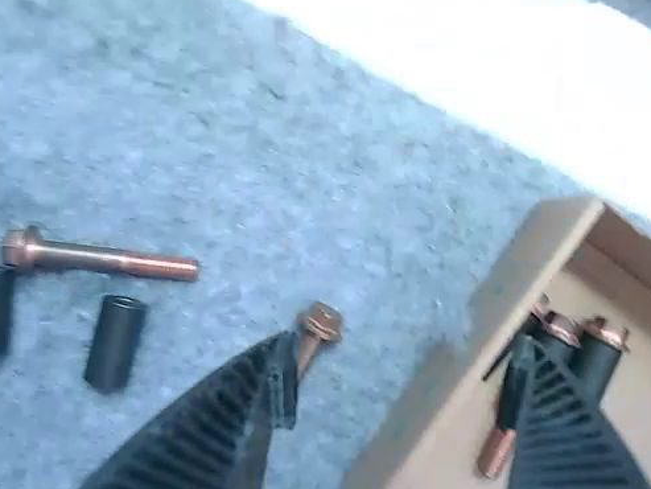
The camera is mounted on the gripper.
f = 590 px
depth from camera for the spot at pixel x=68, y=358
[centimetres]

Somewhere near 25.7 cm.

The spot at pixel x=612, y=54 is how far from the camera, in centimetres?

Somewhere near 26.0 cm.

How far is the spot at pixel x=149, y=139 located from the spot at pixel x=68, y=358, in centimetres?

Straight line: 9.9 cm.

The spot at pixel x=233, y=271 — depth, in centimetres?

Around 25.8 cm.

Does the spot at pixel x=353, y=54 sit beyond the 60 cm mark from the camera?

no

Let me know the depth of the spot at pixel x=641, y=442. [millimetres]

It's about 265 mm away.

